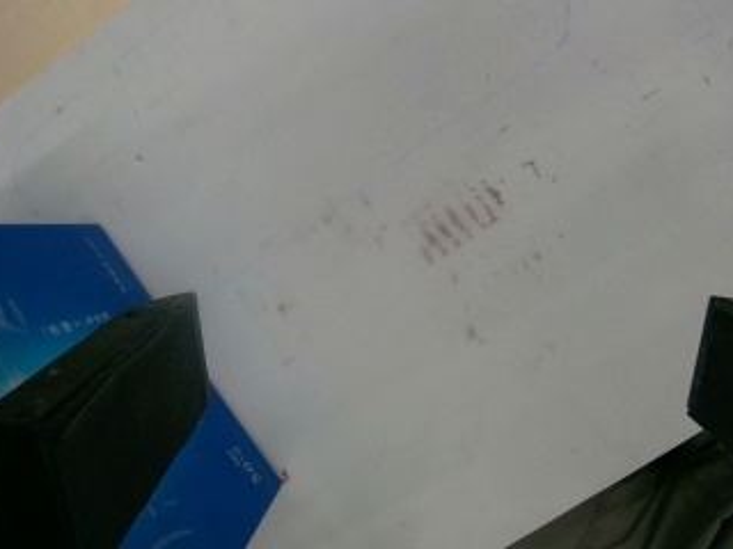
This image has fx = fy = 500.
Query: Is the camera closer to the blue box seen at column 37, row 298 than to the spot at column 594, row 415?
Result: yes
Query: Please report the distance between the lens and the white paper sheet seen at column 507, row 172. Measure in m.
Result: 0.358
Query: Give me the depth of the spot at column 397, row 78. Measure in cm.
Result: 35.8
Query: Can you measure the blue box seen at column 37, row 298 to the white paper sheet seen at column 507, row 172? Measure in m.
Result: 0.308
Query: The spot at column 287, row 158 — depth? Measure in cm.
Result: 37.2
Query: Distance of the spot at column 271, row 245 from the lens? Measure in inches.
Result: 15.0
